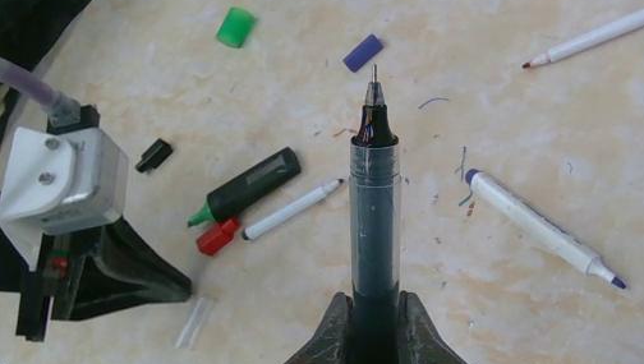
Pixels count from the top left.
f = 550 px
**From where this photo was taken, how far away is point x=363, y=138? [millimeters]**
99 mm

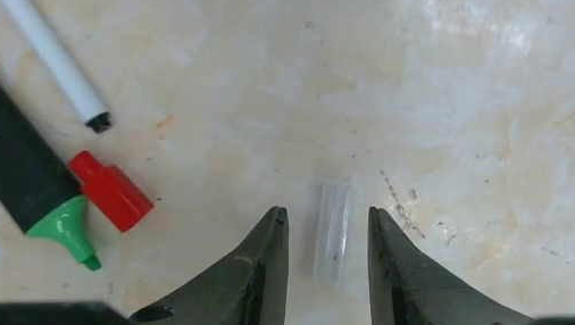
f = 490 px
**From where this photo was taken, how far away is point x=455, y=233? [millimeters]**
192 mm

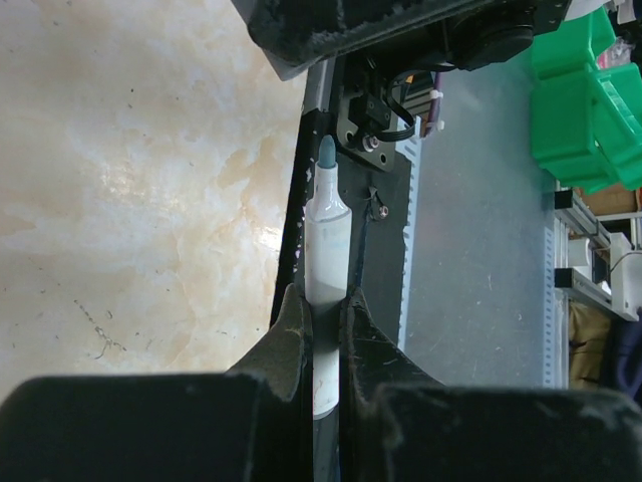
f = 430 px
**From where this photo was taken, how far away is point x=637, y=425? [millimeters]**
31 mm

